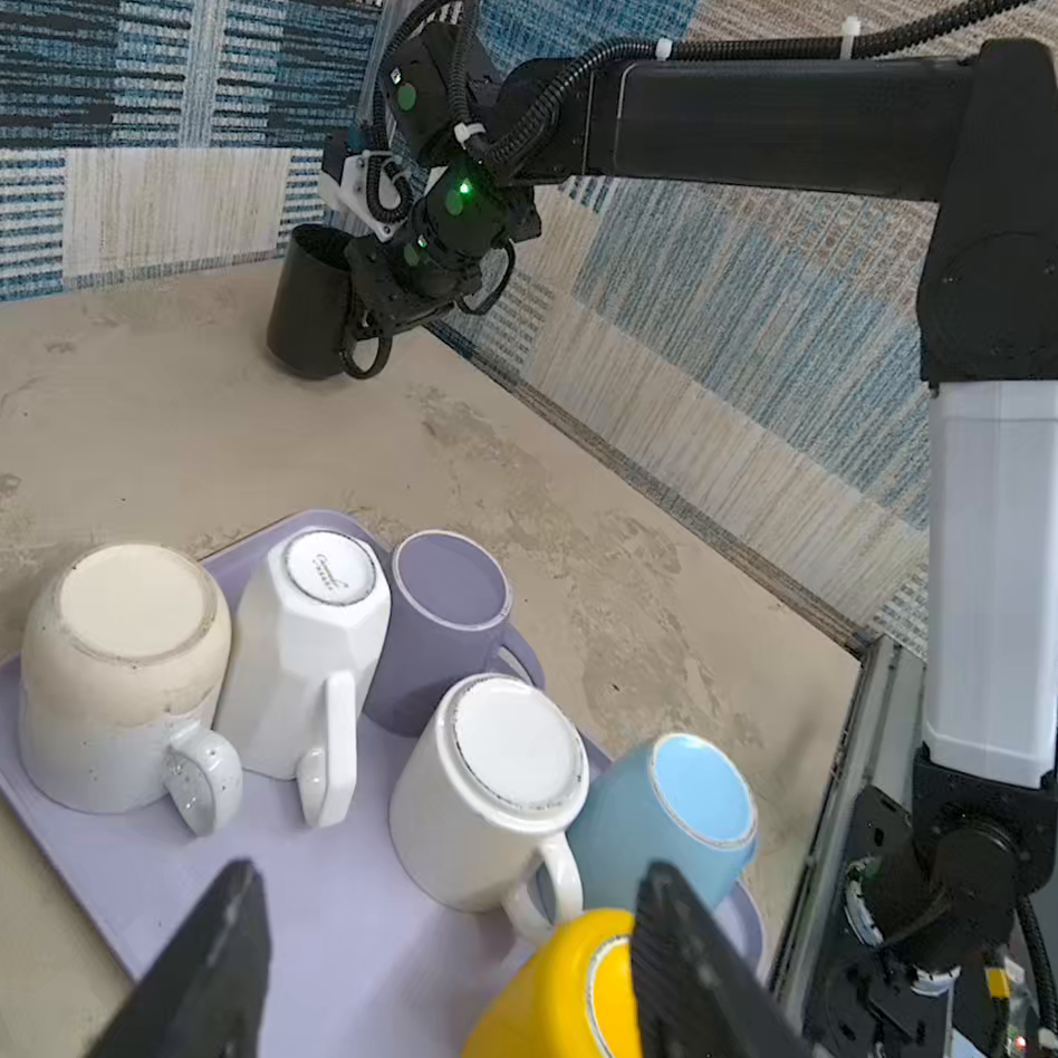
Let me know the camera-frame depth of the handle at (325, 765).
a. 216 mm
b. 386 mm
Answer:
b
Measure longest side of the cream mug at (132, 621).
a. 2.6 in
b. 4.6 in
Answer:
b
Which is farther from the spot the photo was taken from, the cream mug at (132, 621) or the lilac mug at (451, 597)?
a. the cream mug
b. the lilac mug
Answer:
b
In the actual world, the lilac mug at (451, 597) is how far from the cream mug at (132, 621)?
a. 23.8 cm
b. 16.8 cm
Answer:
b
